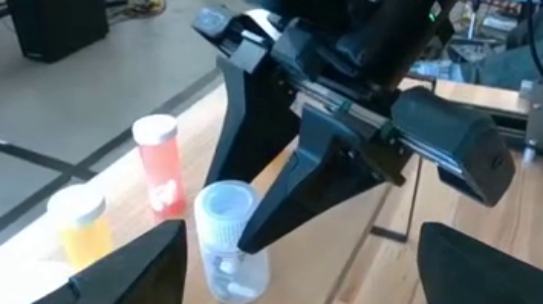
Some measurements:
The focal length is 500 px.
To swap the white bottle @ [236, 271] and the orange bottle @ [153, 127], which way should someone at the camera slide the orange bottle @ [153, 127], right or left?
right
If the image were displayed upside down on a monitor, which of the white bottle @ [236, 271] or the white cap @ [225, 203] would a viewer see further down the screen?
the white cap
If I add a logo on one half, which half makes it overlap the orange bottle @ [153, 127], right or left?
left
